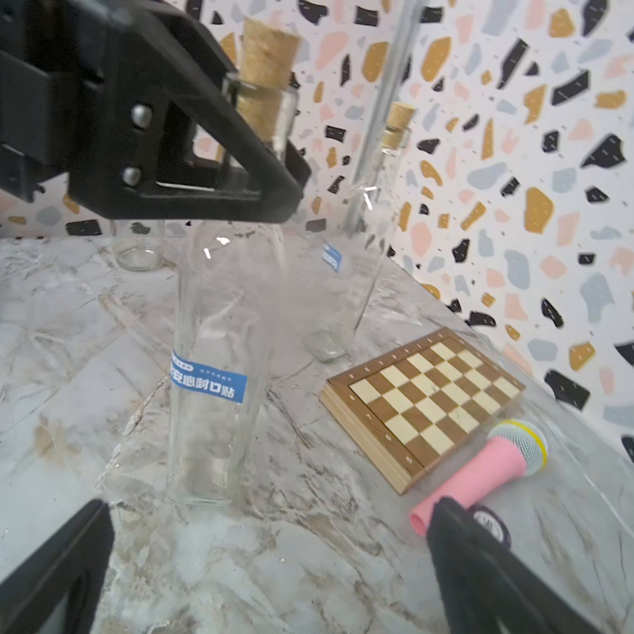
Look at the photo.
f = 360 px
**Question:** Follow the gripper's pointing line: does it get within 0.02 metres of the blue label at x=196, y=377?
**Answer:** Nope.

**Question:** What is the depth value of the blue label at x=196, y=377?
**Answer:** 0.191 metres.

**Question:** For the fingers to point straight at the cork at x=270, y=45, how much horizontal and vertical travel is needed?
**Answer:** 0.002 metres to the left and 0.110 metres up.

**Question:** Is the pink microphone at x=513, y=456 on the left or right of the gripper as seen in the photo?
**Answer:** Right.

**Question:** Does the end effector need a leftward or rightward shift to align with the chessboard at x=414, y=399?
**Answer:** Right.

**Question:** Along the approach vector, what's the offset from the TCP to the cork at x=270, y=45?
**Answer:** 0.082 metres.

**Question:** How far ahead of the fingertips is the pink microphone, measured along the gripper's pointing direction?
**Answer:** 0.188 metres.

